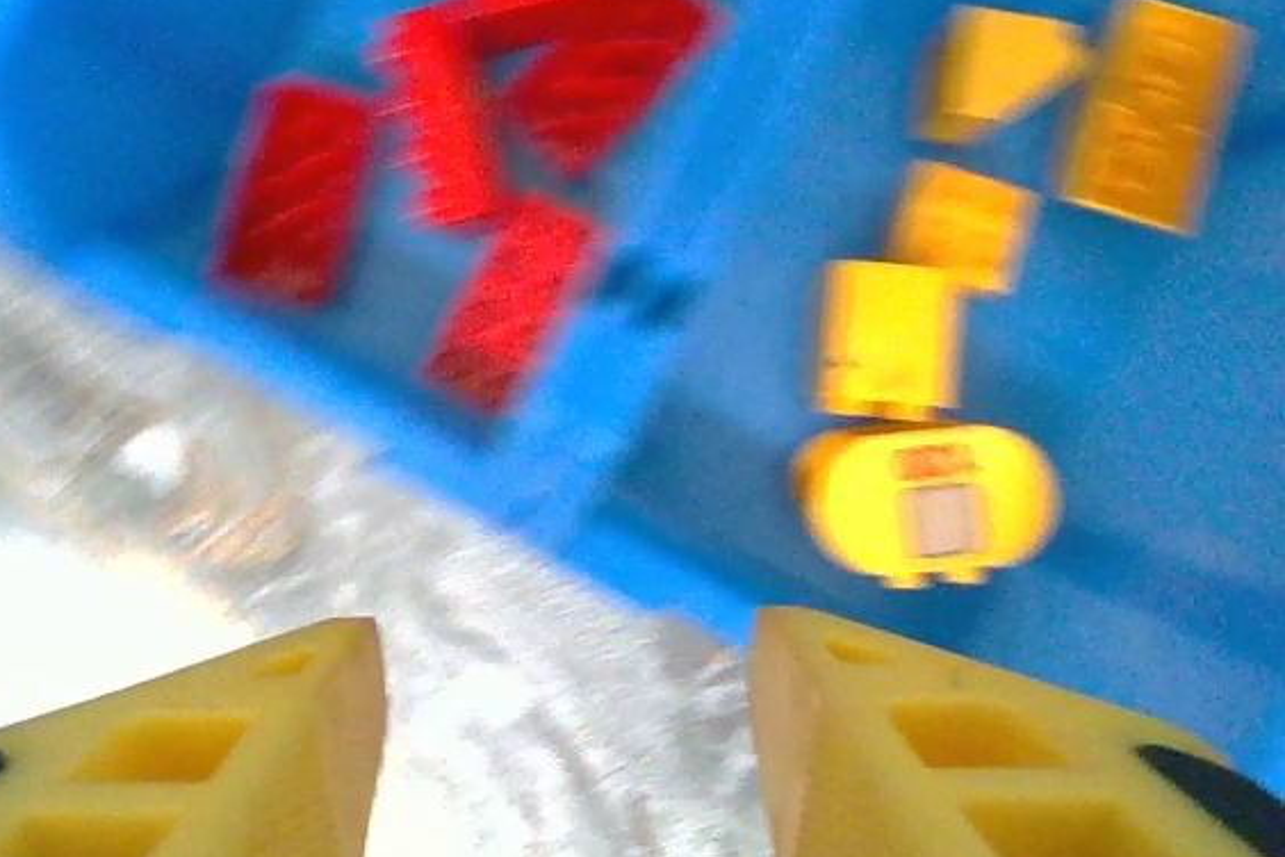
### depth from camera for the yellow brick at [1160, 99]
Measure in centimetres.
25.3 cm.

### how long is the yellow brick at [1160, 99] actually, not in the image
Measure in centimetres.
6.3 cm.

